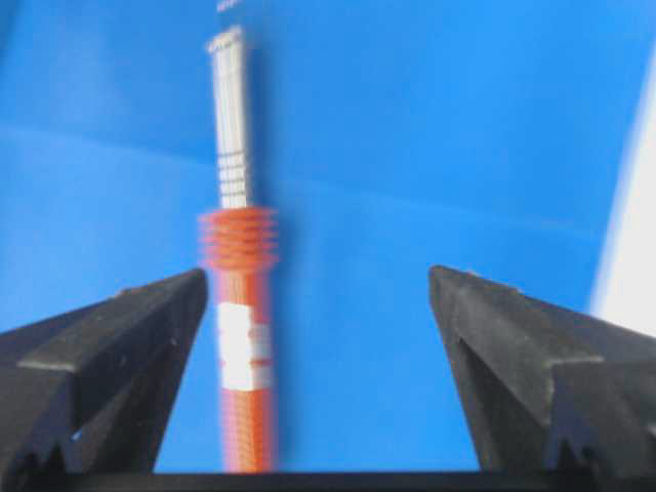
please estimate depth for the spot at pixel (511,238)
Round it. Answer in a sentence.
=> The spot at pixel (511,238) is at a depth of 11 inches.
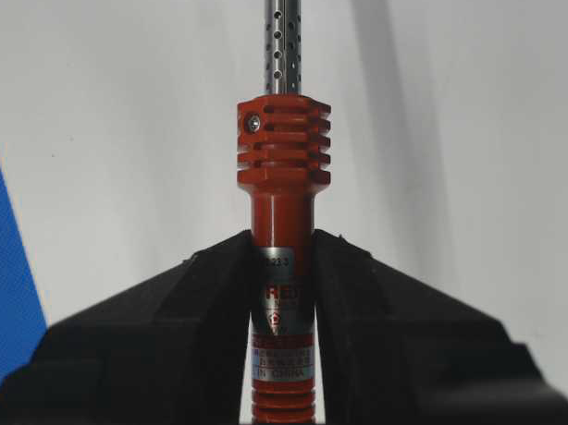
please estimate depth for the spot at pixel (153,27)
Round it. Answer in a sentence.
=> The spot at pixel (153,27) is at a depth of 8 inches.
